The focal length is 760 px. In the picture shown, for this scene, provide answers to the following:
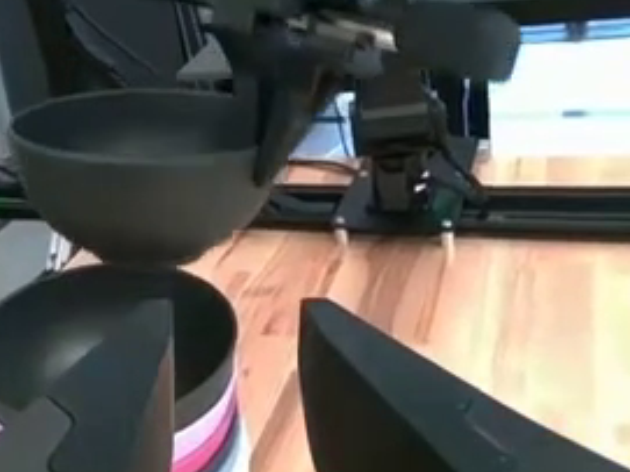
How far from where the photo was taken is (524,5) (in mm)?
1033

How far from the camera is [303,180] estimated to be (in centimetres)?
94.4

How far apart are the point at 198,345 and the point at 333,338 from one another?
35.5cm

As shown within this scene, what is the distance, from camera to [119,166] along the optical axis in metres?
0.318

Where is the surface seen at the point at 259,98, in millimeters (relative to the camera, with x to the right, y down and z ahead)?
(-26, -61, 334)

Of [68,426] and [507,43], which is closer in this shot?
[68,426]

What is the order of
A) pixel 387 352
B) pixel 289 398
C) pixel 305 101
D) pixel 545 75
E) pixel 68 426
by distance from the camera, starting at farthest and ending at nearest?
pixel 545 75, pixel 289 398, pixel 305 101, pixel 387 352, pixel 68 426

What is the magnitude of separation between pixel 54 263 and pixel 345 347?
811 millimetres

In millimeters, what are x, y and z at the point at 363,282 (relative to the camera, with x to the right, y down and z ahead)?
(42, 43, 744)

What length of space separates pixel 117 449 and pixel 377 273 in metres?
0.696

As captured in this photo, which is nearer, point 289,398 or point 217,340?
point 217,340

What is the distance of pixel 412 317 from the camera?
689 millimetres

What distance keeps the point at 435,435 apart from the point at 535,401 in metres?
0.548

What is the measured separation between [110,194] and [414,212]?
506 mm

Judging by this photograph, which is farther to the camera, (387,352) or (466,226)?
(466,226)

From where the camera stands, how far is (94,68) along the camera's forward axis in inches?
31.80

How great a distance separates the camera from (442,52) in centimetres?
33.9

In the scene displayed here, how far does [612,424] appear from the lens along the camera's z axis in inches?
22.17

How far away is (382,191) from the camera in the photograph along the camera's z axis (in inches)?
31.47

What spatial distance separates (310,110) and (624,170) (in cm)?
60.1

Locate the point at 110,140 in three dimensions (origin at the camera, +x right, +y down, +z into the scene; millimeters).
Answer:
(-119, -55, 422)

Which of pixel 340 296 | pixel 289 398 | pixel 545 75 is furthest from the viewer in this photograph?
pixel 545 75

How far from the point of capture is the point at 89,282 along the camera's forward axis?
0.446 meters
